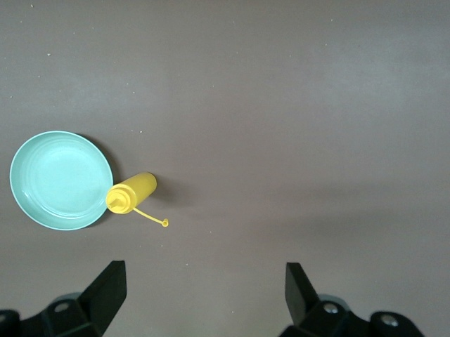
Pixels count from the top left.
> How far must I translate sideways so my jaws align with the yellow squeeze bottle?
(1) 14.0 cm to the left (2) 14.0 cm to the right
1
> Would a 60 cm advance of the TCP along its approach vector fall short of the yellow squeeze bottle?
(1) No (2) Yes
1
